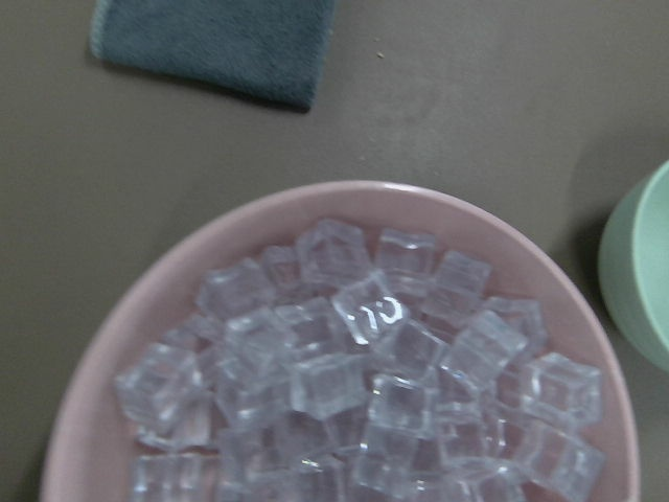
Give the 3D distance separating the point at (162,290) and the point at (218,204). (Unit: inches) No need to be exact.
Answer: Approximately 4 inches
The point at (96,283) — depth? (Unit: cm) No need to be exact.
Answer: Approximately 25 centimeters
